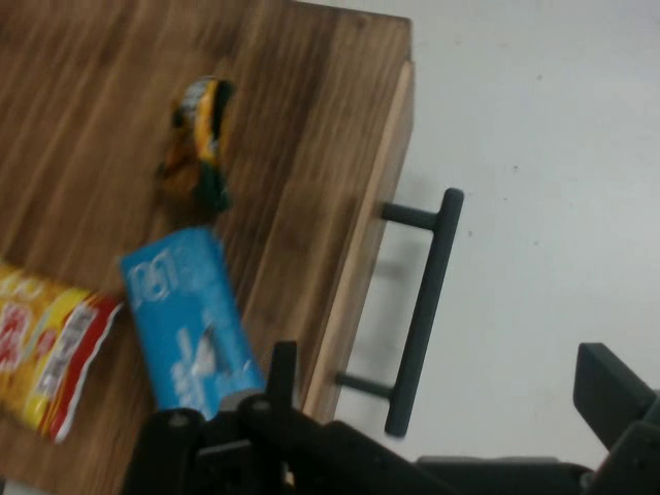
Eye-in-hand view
Point to the white table.
Answer:
(557, 114)
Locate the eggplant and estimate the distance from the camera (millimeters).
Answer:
no eggplant in view
At which pixel can you see a yellow packet, and how far away, in millimeters?
Answer:
(46, 356), 351 millimeters
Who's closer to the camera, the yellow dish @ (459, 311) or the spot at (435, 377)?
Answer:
not in frame
